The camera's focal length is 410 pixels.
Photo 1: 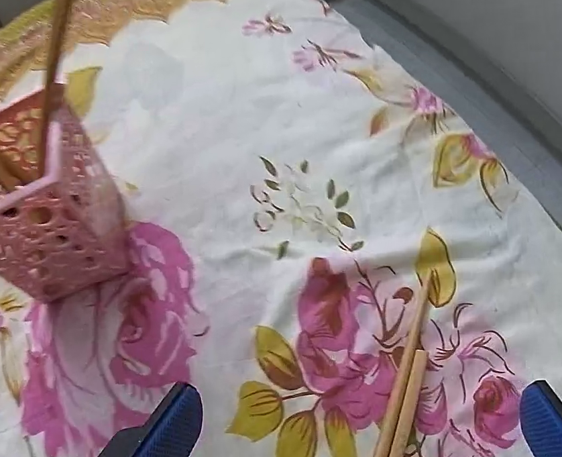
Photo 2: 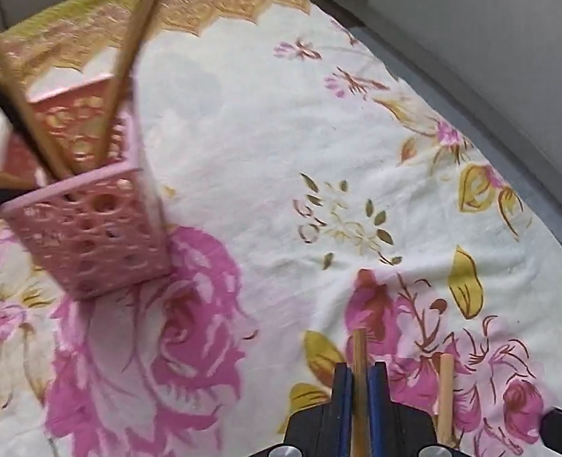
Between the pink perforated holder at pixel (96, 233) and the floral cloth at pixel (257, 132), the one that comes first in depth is the pink perforated holder.
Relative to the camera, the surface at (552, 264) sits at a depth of 9.9 in.
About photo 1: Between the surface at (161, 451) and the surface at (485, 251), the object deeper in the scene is the surface at (485, 251).
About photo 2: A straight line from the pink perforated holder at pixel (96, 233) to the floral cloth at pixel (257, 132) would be 6.2 in long.
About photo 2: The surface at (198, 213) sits 10.6 in from the camera.
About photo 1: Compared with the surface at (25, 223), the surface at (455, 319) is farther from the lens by 1.5 in.
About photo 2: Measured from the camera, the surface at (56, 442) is 7.3 in away.
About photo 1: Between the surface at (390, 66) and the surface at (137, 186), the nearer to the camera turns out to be the surface at (137, 186).
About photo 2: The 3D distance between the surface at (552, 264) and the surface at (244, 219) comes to 8.6 in.
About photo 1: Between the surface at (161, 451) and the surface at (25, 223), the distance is 5.5 in.
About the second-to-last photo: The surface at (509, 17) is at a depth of 22.1 in.
